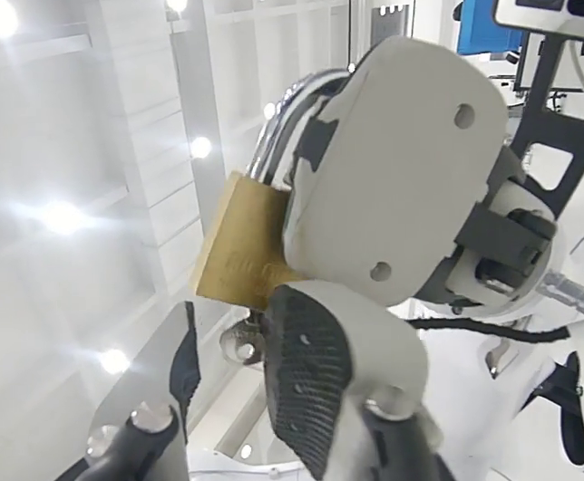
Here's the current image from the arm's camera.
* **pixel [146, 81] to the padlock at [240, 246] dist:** 3.90 meters.
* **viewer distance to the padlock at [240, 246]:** 0.13 meters.
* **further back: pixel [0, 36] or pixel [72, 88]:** Pixel [72, 88].
